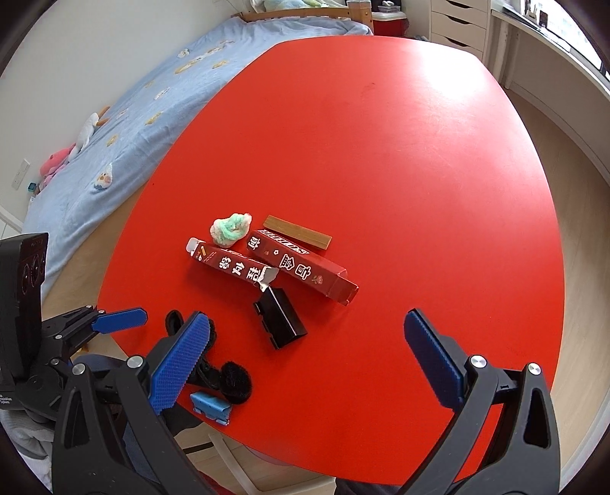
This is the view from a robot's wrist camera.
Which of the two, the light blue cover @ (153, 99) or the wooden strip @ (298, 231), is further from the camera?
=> the light blue cover
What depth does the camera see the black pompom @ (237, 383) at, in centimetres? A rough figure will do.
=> 14 cm
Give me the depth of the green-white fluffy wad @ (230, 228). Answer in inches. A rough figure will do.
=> 8 in
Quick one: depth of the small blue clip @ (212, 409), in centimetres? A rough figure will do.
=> 14 cm
